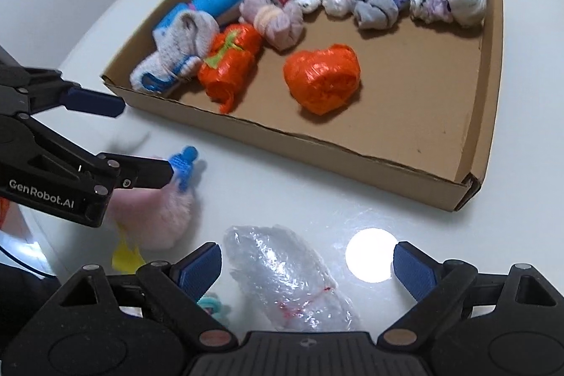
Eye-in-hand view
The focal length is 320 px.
Which side of the orange bag at (322, 80) is the box at (413, 135) on in the image, left or right?
Answer: Right.
Is the orange bag at (322, 80) skinnier than 100mm?
Answer: Yes.
